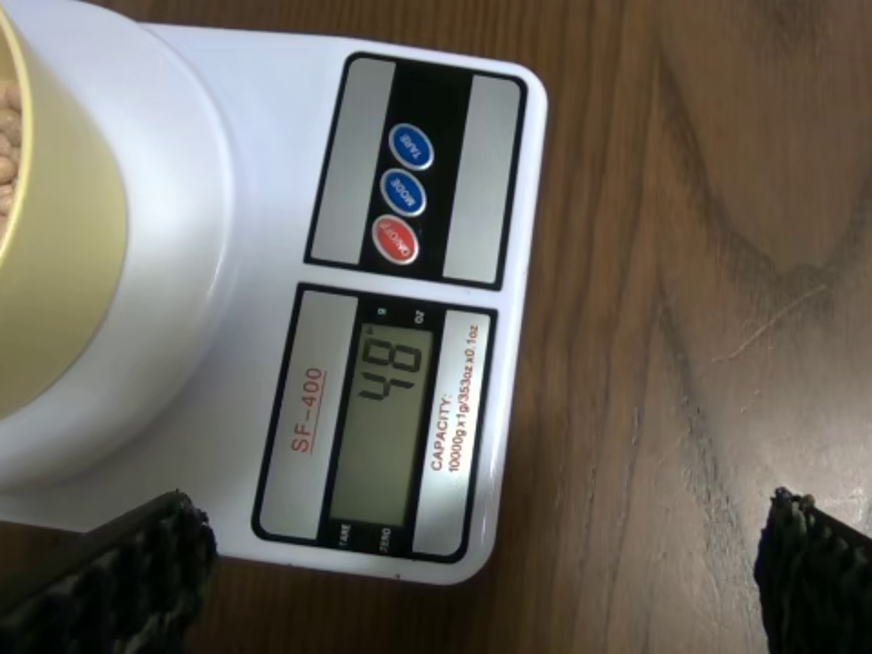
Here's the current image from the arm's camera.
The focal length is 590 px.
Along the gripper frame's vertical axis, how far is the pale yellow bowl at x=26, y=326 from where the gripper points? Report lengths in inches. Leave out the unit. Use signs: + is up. 0.9
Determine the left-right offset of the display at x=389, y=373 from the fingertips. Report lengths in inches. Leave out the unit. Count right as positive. -1.0
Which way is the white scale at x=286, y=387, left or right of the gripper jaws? left
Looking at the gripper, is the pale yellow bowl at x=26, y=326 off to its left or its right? left
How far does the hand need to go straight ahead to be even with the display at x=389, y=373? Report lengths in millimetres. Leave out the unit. 68
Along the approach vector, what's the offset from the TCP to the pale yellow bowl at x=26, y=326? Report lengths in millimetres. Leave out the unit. 33
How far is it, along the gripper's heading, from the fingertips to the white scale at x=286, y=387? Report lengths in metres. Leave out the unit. 0.064
